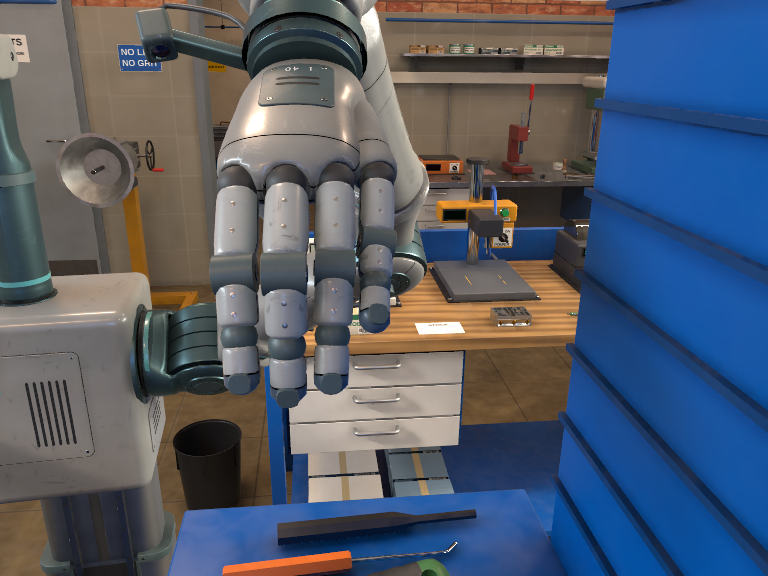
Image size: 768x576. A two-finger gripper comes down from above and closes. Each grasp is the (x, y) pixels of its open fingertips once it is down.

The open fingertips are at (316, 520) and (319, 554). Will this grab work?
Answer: Yes

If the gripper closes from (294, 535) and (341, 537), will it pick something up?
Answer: No

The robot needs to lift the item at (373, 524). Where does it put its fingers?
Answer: [[366, 510], [366, 556]]

